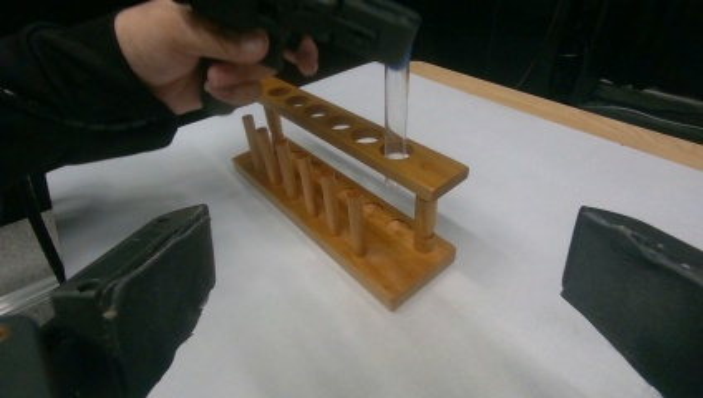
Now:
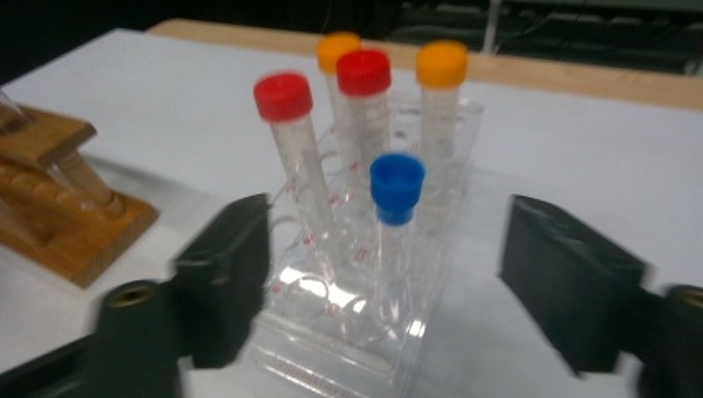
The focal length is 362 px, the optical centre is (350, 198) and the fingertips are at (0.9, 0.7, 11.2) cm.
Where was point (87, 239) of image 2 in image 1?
[402, 265]
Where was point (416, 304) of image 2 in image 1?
out of view
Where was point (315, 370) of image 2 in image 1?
out of view
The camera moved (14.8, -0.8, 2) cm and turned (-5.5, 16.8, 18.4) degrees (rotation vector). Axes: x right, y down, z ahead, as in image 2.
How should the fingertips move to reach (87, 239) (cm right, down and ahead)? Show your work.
Match in image 1: (402, 265)
Lens distortion: small
Corrected for the turn = (402, 265) rotated by (5.5, -16.8, -18.4) degrees = (310, 227)
Shift in x = 310 - 87 = 223 px
Pixels from centre = 310 - 350 = -40 px
Depth = (focal length · move right - pixels from centre · move ahead) / shift = (362 · 14.8 - (-40) · 2) / 223 = (5357.6 - (-80)) / 223 = 5437.6 / 223 = 24.4 cm
Right of the camera ≈ -18.0 cm
Down from the camera ≈ 2.8 cm
From the fingertips = (right, down, depth) - fingertips = (-18.0, 2.8, 24.4) - (0.9, 0.7, 11.2) = (-18.9, 2.1, 13.2) cm
Between the fingers? no
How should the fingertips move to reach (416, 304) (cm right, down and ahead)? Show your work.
Match in image 1: out of view, so can't triangulate
Depth by eye ≈ 13.7 cm
Right of the camera = (x - centre x) · depth / focal length = (416 - 350) · 13.7 / 362 = 2.5 cm
Down from the camera = (y - centre y) · depth / focal length = (304 - 198) · 13.7 / 362 = 4.0 cm
From the fingertips = (right, down, depth) - fingertips = (2.5, 4.0, 13.7) - (0.9, 0.7, 11.2) = (1.6, 3.3, 2.5) cm
Between the fingers? no
